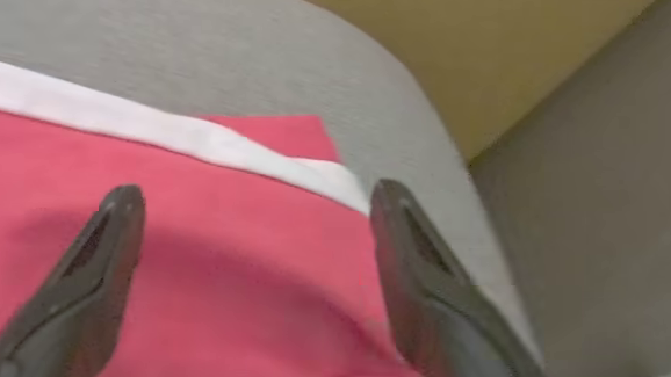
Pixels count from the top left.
1. Work out how far the point at [188, 27] is from the camera's viewpoint.
[A] 14 centimeters [B] 4 centimeters [C] 8 centimeters [D] 26 centimeters
D
2. distance camera the point at [403, 226]
[A] 10 centimeters [B] 5 centimeters [C] 39 centimeters [D] 20 centimeters
A
3. What's the distance to the point at [441, 78] from the camera position?
[A] 47 centimeters [B] 17 centimeters [C] 29 centimeters [D] 77 centimeters
A
4. Looking at this photo, what's the depth of the point at [409, 103]?
[A] 17 centimeters [B] 33 centimeters
B
5. Does the gap between the lens and the point at [164, 17] exceed 45 centimeters?
[A] Yes [B] No
B
6. Quick one: depth of the point at [404, 252]?
[A] 19 centimeters [B] 4 centimeters [C] 9 centimeters
C
